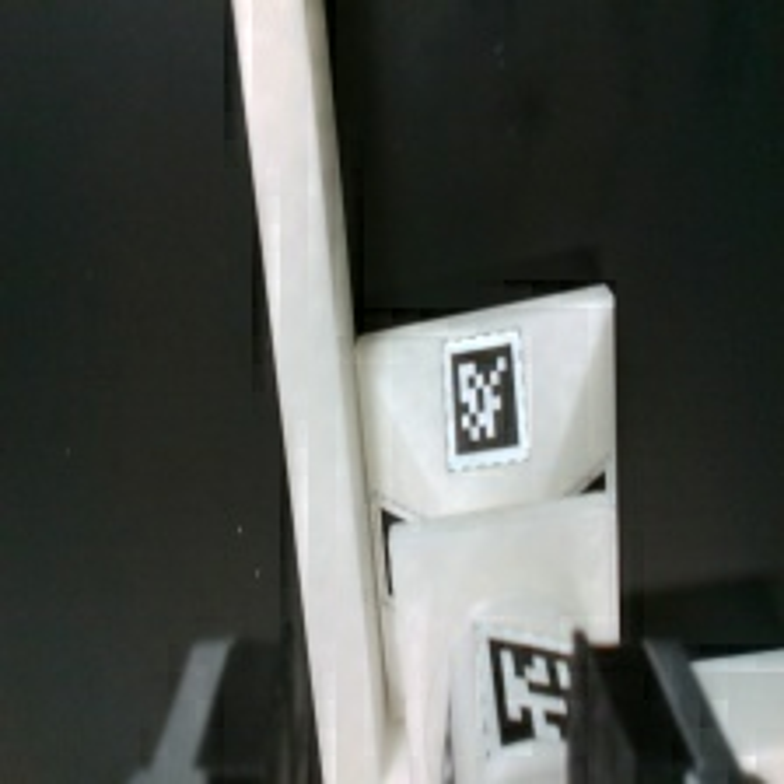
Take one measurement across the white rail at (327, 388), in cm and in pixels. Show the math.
True size ≈ 2.5 cm
Opposite edges: (279, 394), (356, 386)
Size in the image = sqrt((356 - 279)^2 + (394 - 386)^2) = 77 px
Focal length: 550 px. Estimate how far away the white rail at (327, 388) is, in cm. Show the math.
Distance = focal length * true size / size in the image = 550 * 2.5 / 77 = 17.9 cm
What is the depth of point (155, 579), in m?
0.226
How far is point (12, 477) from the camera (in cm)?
22.5
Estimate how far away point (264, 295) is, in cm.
20.4
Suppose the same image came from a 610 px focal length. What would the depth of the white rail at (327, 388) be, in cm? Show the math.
Distance = focal length * true size / size in the image = 610 * 2.5 / 77 = 19.8 cm
